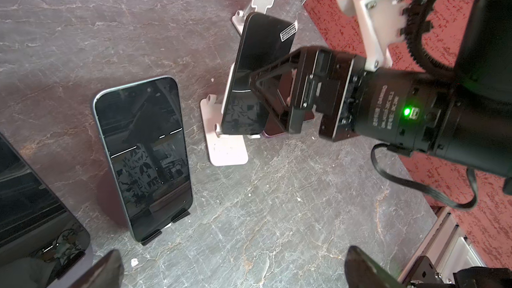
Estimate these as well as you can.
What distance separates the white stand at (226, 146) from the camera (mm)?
352 mm

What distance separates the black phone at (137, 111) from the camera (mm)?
181 mm

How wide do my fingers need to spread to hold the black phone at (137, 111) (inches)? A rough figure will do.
3 in

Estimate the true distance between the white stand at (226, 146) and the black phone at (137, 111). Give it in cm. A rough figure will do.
19 cm

